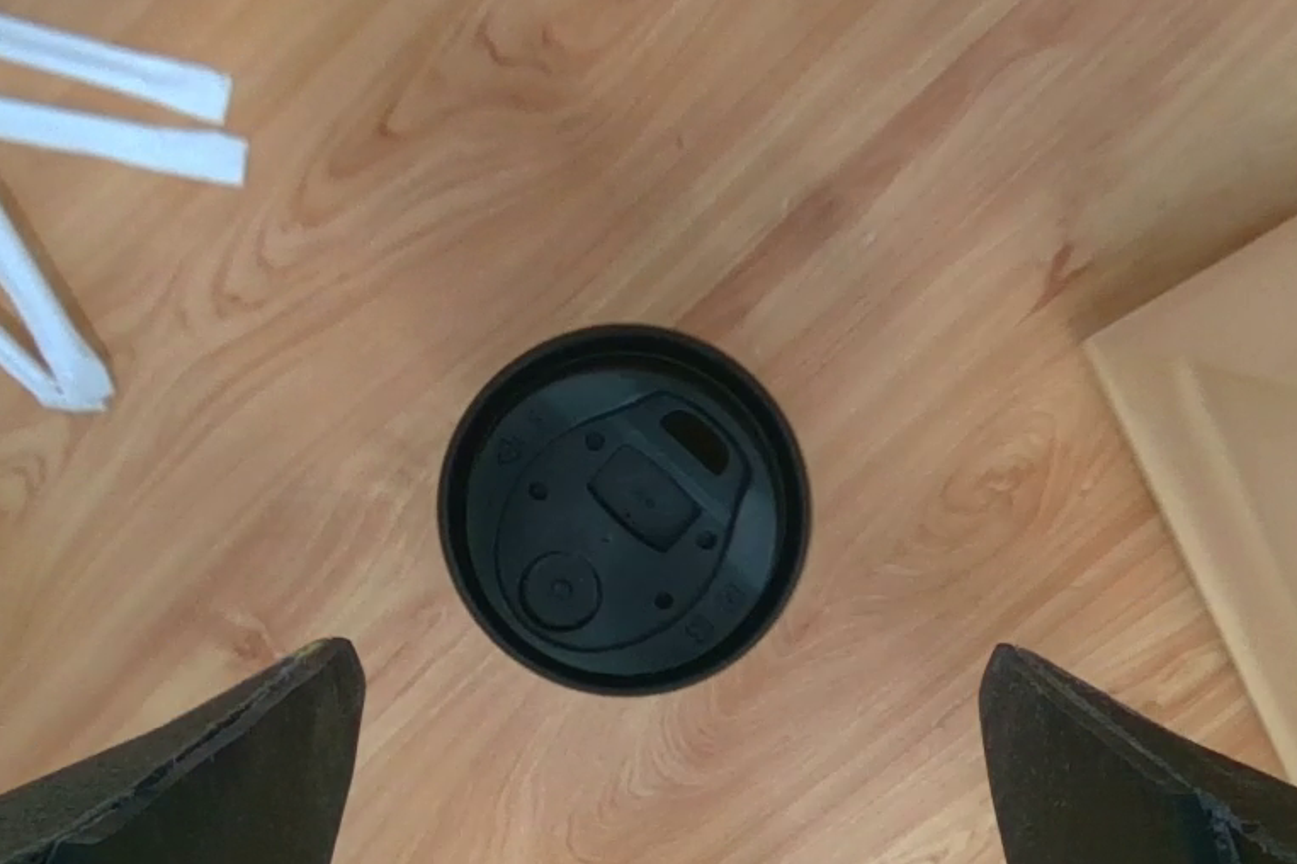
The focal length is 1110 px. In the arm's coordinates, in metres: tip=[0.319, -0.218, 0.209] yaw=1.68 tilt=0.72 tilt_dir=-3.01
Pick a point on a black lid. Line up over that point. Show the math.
Black lid: pixel (626, 509)
Spot straight below the gripper: (681, 546)
Gap right in the picture ≈ -0.012 m
Gap up in the picture ≈ 0.007 m
Picture right, in the arm's axes = (cos(yaw), sin(yaw)) = (cos(1.68), sin(1.68)) = (-0.109, 0.994)
Picture up, in the arm's axes = (-sin(yaw), cos(yaw)) = (-0.994, -0.109)
Move = gap right × picture right + gap up × picture up = -0.012 × (-0.109, 0.994) + 0.007 × (-0.994, -0.109) = (-0.006, -0.013) m
New position = tip + move = (0.319, -0.218) + (-0.006, -0.013) = (0.313, -0.231) m
Distance to move = √((-0.006)² + (-0.013)²) = 0.014 m
Lined up already (within 0.02 m)? 0.014 < 0.02, so yes
